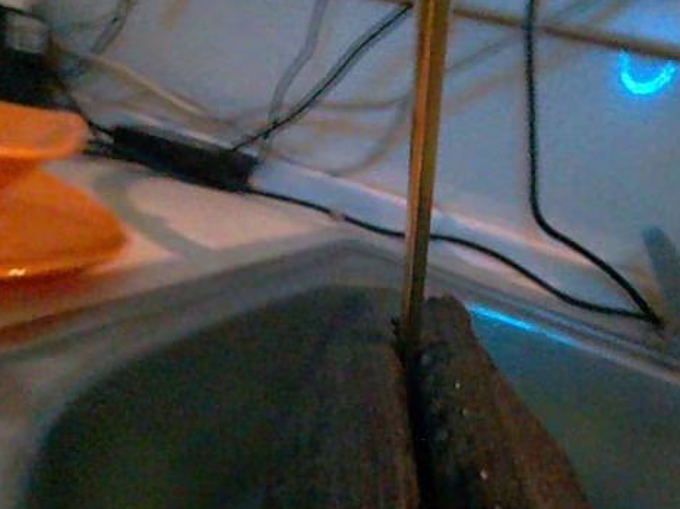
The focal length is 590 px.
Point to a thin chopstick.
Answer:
(429,114)

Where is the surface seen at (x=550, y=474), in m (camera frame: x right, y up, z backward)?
(0.023, -0.024, -0.061)

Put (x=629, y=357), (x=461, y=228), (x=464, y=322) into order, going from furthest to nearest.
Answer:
1. (x=461, y=228)
2. (x=629, y=357)
3. (x=464, y=322)

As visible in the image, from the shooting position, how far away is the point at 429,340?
78mm

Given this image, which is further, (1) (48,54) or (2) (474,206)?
(1) (48,54)

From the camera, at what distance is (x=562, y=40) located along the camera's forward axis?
0.448 m

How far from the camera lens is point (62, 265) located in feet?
0.853

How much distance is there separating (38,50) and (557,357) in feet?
1.995

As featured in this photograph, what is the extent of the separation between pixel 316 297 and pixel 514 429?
0.324 meters

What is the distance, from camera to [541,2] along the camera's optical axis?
1.392 ft

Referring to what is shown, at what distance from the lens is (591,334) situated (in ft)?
1.331

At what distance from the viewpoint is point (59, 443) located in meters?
0.194

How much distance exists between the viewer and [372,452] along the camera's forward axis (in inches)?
2.36

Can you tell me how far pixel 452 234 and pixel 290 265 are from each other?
0.173 meters

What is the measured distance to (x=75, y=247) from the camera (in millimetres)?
287

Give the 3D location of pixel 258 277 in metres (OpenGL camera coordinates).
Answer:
(-0.050, -0.015, -0.363)

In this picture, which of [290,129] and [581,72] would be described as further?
[290,129]
